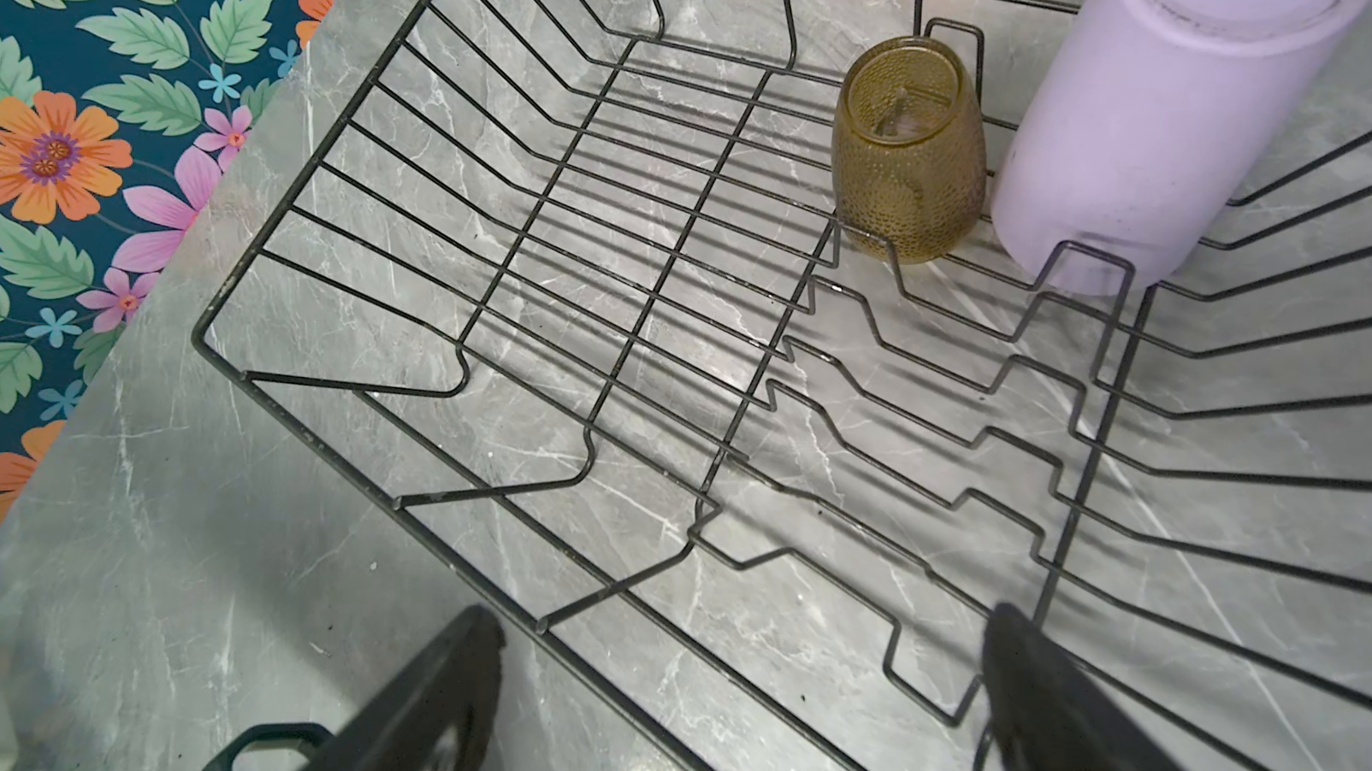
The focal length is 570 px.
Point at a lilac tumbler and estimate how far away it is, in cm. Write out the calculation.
Location: (1162, 75)
Endpoints: (1079, 12), (1269, 142)
Size in pixels = √((1269 − 1079)² + (142 − 12)²) = 230 px
Physical size ≈ 6.7 cm
Distance from the camera = focal length × physical size / size in pixels = 570 × 6.7 / 230 = 16.6 cm
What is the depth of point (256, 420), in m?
0.42
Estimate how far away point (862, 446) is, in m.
0.29
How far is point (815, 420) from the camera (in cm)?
30.2
